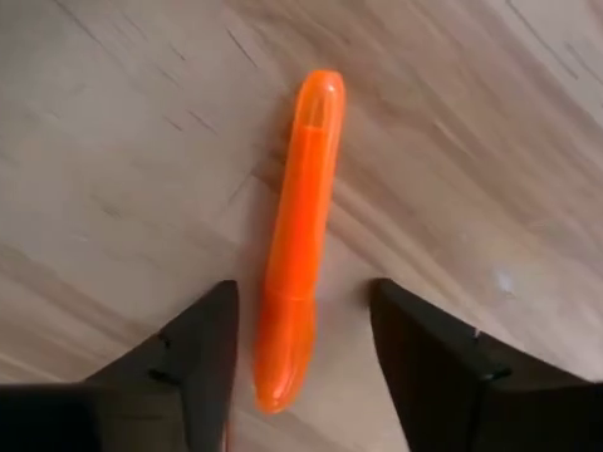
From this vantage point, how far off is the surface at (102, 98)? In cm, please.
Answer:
8.2 centimeters
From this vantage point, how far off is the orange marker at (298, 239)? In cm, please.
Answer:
9.2 centimeters
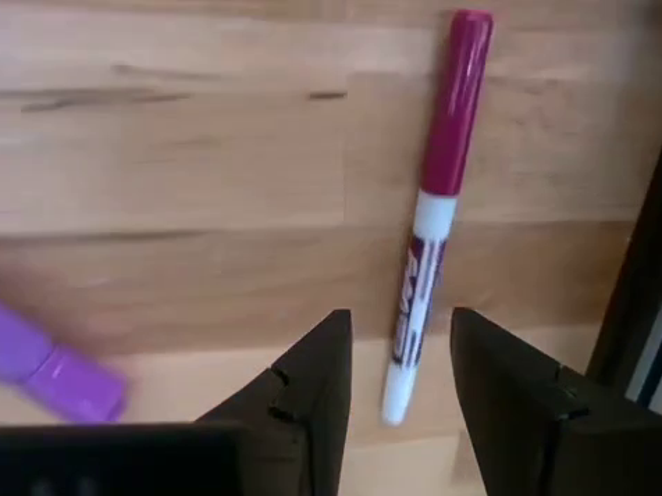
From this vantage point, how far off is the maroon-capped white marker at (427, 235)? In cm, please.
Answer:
13.4 centimeters
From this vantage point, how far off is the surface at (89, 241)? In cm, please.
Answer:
13.5 centimeters
